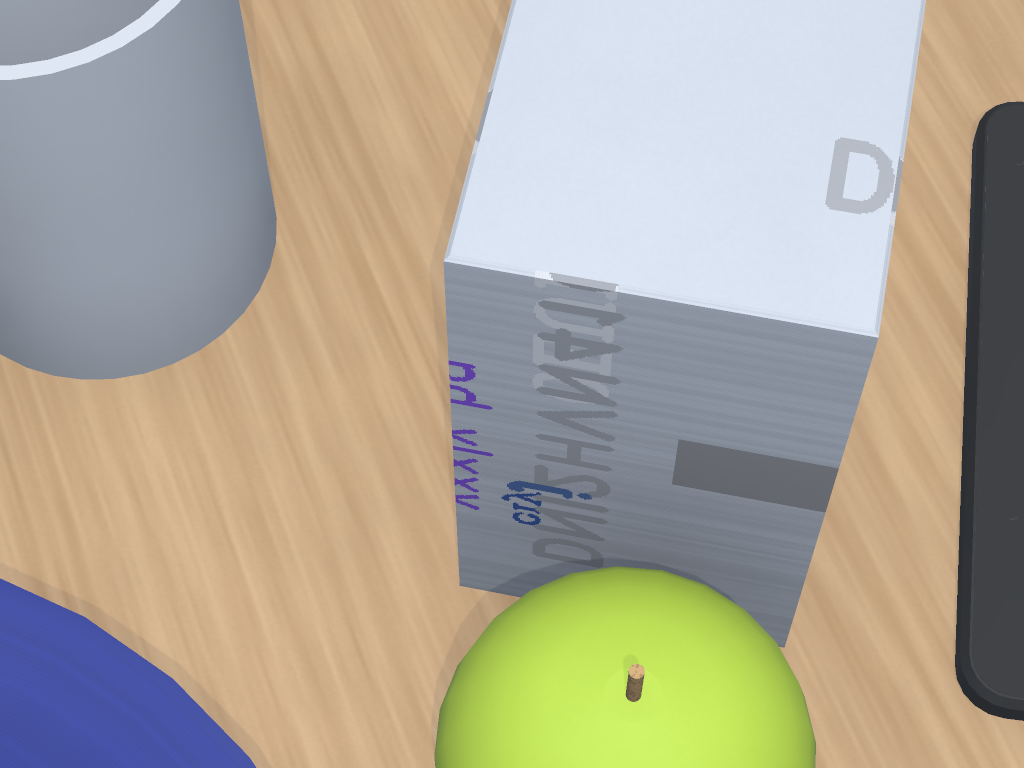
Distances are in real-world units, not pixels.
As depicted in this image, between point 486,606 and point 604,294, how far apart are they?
0.12 metres

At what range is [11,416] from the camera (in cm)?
43.0

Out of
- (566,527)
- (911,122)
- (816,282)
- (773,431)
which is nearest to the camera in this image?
(816,282)

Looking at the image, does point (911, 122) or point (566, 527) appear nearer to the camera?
point (566, 527)

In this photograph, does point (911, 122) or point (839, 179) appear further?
point (911, 122)

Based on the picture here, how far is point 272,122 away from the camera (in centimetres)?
46.6

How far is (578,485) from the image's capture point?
362 millimetres

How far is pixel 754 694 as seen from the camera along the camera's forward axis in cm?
34.2

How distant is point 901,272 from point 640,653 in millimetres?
140

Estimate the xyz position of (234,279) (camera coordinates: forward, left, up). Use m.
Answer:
(0.429, 0.057, 0.021)

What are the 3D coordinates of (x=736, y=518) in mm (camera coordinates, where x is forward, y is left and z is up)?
(361, -38, -23)

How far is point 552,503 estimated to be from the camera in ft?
1.22

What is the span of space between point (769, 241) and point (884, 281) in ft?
0.06

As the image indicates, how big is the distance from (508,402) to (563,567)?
6.1 centimetres

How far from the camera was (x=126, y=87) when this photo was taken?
358mm

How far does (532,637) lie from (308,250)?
13.3 centimetres

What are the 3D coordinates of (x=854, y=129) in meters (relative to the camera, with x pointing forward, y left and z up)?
(0.318, -0.052, 0.039)

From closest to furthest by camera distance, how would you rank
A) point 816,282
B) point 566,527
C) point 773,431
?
point 816,282 → point 773,431 → point 566,527

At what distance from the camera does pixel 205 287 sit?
1.382 feet

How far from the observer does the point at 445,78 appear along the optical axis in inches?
18.57

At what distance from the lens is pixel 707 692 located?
33.8 cm
